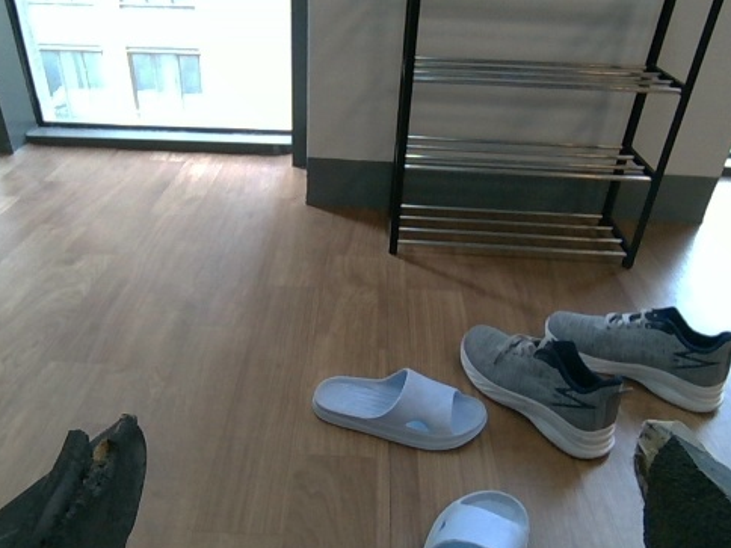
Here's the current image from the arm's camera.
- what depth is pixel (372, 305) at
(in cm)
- 106.2 centimetres
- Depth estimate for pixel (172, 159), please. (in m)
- 1.698 metres
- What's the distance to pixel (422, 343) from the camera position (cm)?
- 97.3 centimetres
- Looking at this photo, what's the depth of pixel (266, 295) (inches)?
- 42.5 inches
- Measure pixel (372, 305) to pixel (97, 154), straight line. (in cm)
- 109.8 centimetres
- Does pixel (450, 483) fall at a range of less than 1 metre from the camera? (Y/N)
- Y
